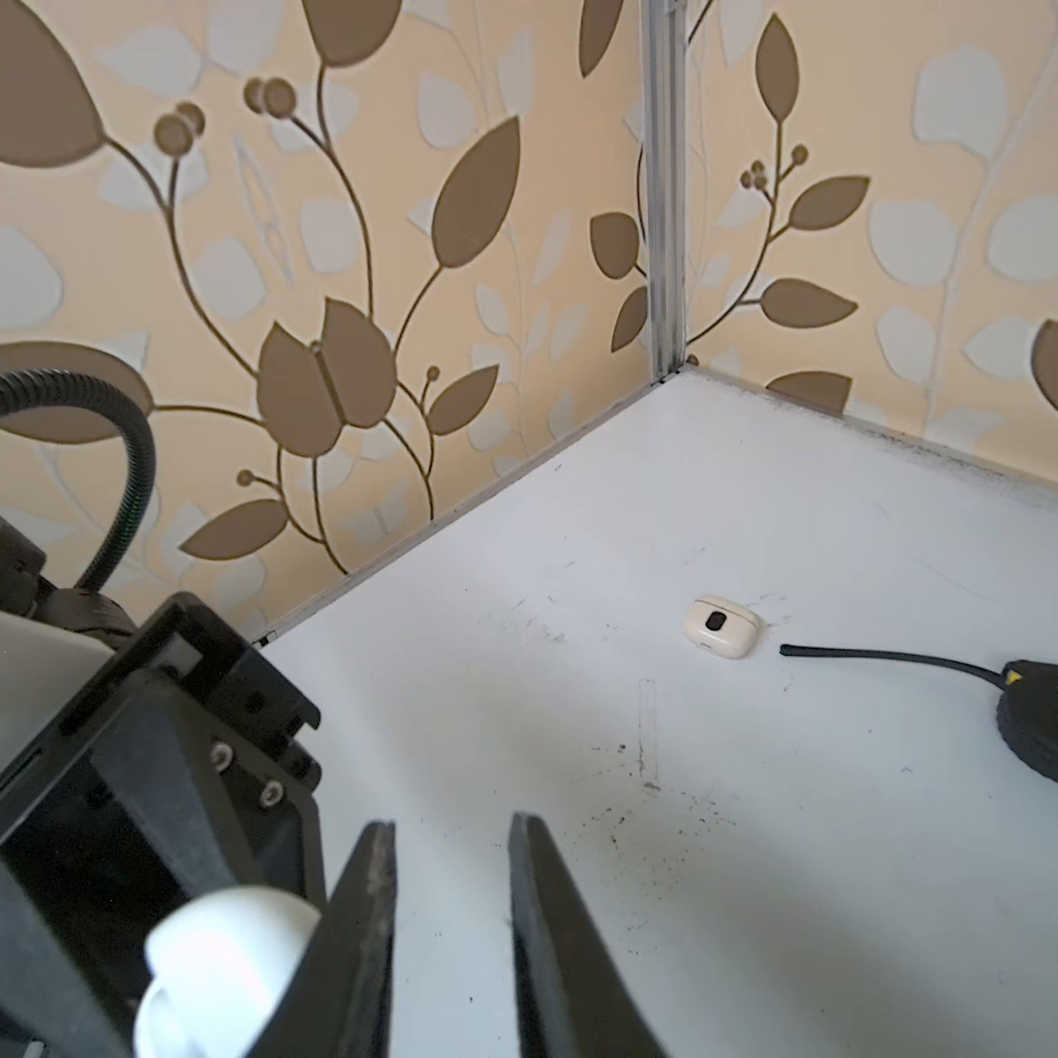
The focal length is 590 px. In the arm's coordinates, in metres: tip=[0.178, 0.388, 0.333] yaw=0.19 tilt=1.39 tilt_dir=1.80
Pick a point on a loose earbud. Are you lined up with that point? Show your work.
Loose earbud: at (723, 628)
Going straight down, the gripper lands: below the image
Offset right in the image ≈ 0.156 m
Offset up in the image ≈ 0.278 m
Image right, in the arm's axes = (cos(yaw), sin(yaw)) = (cos(0.19), sin(0.19)) = (0.982, 0.189)
Image up, in the arm's axes = (-sin(yaw), cos(yaw)) = (-0.189, 0.982)
Move = offset right × image right + offset up × image up = 0.156 × (0.982, 0.189) + 0.278 × (-0.189, 0.982) = (0.101, 0.302) m
Target = tip + move = (0.178, 0.388) + (0.101, 0.302) = (0.279, 0.690) m
Length of the move = √(0.101² + 0.302²) = 0.318 m
Lined up (within 0.02 m)? 0.318 ≥ 0.02, so no
